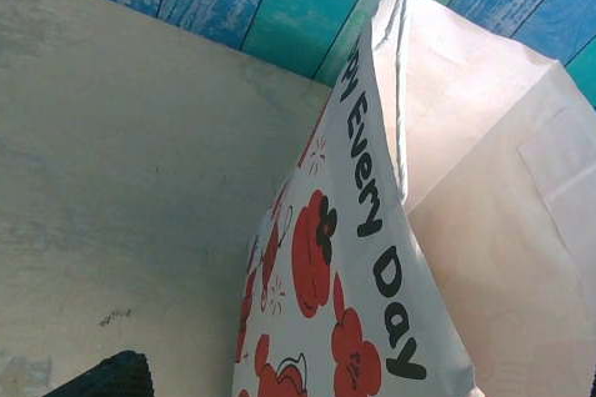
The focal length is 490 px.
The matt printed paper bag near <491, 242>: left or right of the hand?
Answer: I'd say right.
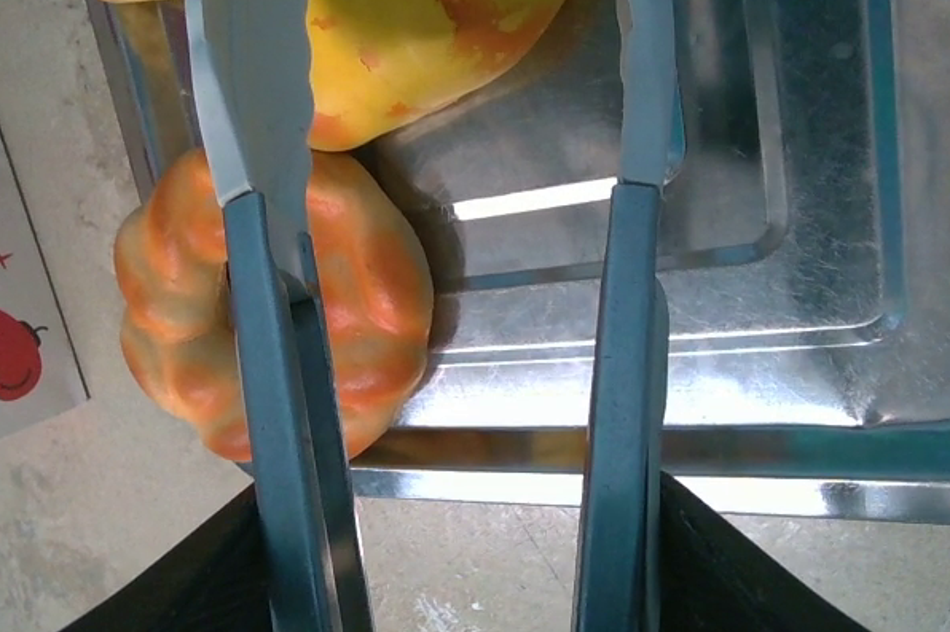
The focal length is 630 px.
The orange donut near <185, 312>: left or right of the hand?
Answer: I'd say left.
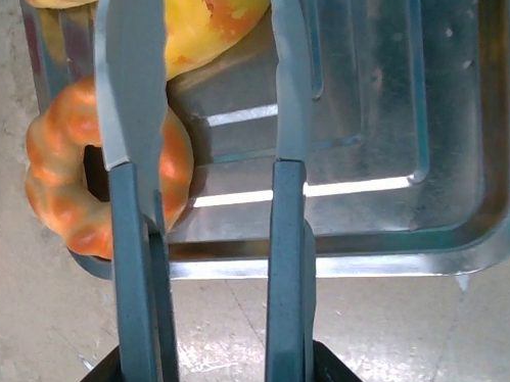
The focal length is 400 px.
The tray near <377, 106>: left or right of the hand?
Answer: I'd say right.
